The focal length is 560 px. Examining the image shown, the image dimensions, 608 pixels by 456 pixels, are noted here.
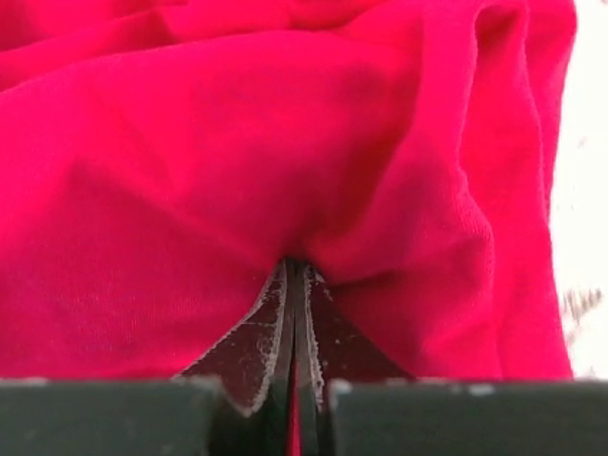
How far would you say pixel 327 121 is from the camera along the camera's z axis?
12.4 centimetres

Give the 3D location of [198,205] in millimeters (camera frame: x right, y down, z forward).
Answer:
(-24, -5, 128)

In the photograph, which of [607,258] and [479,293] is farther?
[607,258]

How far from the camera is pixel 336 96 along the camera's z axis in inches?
4.86

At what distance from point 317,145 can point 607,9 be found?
0.289 ft

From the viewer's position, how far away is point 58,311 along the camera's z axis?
13.4 cm

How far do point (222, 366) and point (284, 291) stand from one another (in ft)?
0.132

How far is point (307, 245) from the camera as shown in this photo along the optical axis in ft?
0.447

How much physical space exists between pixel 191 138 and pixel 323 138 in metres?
0.029

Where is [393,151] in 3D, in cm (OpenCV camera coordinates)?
(2.0, -1.7, 12.6)

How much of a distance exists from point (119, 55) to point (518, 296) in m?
0.109

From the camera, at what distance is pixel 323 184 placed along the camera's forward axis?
0.129 metres

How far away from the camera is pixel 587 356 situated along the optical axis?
0.160m

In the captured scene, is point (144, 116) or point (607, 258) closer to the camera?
point (144, 116)

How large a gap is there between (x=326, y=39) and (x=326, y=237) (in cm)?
4.5

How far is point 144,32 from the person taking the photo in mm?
135

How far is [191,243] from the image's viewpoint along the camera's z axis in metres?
0.131

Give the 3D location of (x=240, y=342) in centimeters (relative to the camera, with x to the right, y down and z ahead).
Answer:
(-1.1, 1.9, 9.4)

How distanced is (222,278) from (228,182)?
2.4cm

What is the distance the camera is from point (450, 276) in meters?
0.127

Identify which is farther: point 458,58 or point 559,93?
point 559,93
